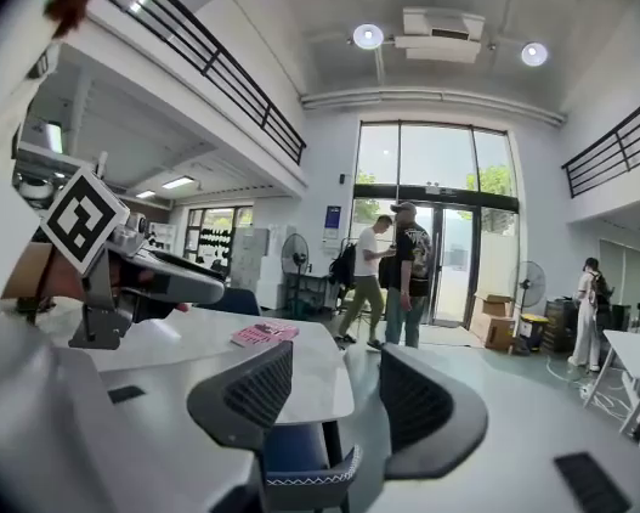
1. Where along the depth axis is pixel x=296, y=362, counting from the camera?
~62 centimeters.
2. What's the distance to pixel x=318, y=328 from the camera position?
~98 centimeters.
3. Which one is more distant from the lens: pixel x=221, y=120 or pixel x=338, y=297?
Pixel x=338, y=297.
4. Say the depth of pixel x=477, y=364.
~169 centimeters.
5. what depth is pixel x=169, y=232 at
~591 centimeters.
